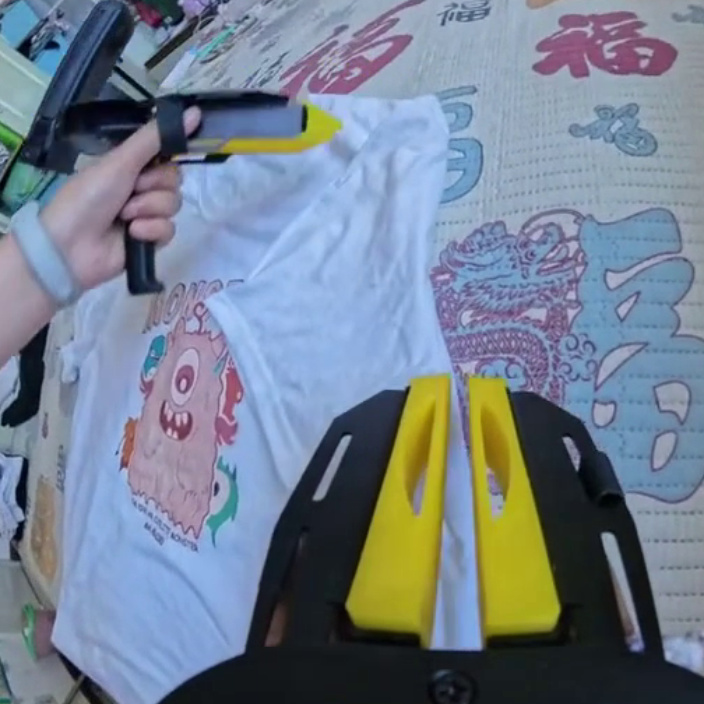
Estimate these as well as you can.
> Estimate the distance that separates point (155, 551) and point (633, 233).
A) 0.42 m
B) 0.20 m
A)
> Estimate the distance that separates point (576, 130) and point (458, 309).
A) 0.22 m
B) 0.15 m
B)
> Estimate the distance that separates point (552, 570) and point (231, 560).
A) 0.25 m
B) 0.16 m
A)
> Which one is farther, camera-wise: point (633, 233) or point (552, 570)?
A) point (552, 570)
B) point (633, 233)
B)
